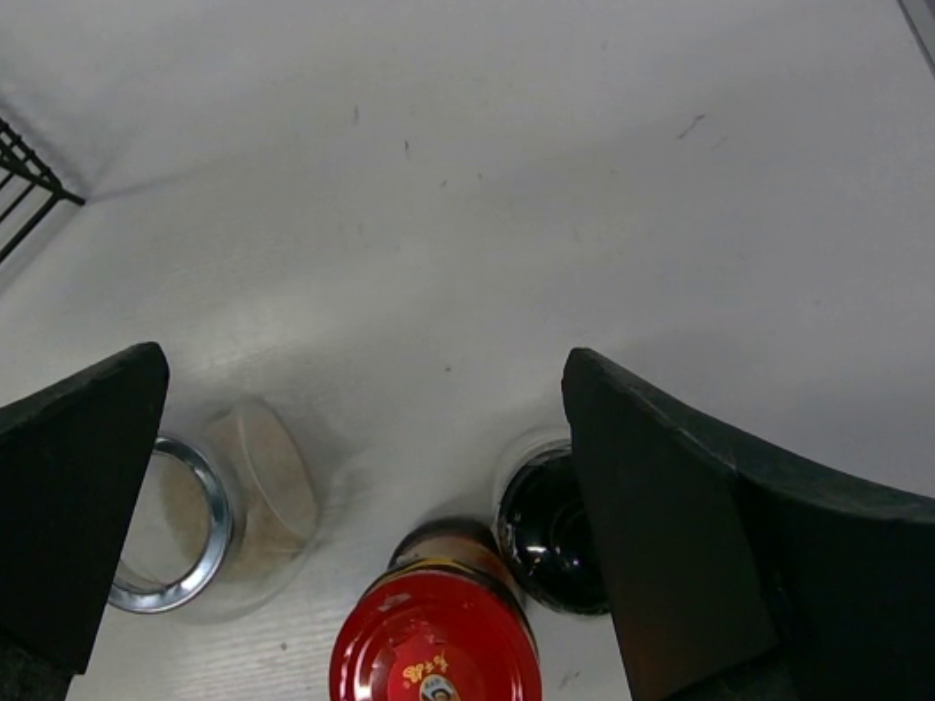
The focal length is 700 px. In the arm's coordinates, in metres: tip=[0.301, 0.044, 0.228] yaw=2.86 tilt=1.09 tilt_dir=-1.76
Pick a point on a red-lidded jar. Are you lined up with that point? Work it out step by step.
Red-lidded jar: pixel (436, 634)
Where the gripper would land if it went straight down: (458, 399)
Gap right in the image ≈ 0.004 m
Gap up in the image ≈ -0.076 m
Image right, in the arm's axes = (cos(yaw), sin(yaw)) = (cos(2.86), sin(2.86)) = (-0.961, 0.278)
Image up, in the arm's axes = (-sin(yaw), cos(yaw)) = (-0.278, -0.961)
Move = gap right × image right + gap up × image up = 0.004 × (-0.961, 0.278) + (-0.076) × (-0.278, -0.961) = (0.017, 0.074) m
New position = tip + move = (0.301, 0.044) + (0.017, 0.074) = (0.318, 0.118) m
Length of the move = √(0.017² + 0.074²) = 0.076 m
Lined up (within 0.02 m)? 0.076 ≥ 0.02, so no
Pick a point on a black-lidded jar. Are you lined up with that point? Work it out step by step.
Black-lidded jar: pixel (542, 531)
Where the gripper would land if it went straight down: (458, 399)
Gap right in the image ≈ 0.037 m
Gap up in the image ≈ -0.049 m
Image right, in the arm's axes = (cos(yaw), sin(yaw)) = (cos(2.86), sin(2.86)) = (-0.961, 0.278)
Image up, in the arm's axes = (-sin(yaw), cos(yaw)) = (-0.278, -0.961)
Move = gap right × image right + gap up × image up = 0.037 × (-0.961, 0.278) + (-0.049) × (-0.278, -0.961) = (-0.022, 0.057) m
New position = tip + move = (0.301, 0.044) + (-0.022, 0.057) = (0.279, 0.101) m
Length of the move = √((-0.022)² + 0.057²) = 0.061 m
Lined up (within 0.02 m)? 0.061 ≥ 0.02, so no
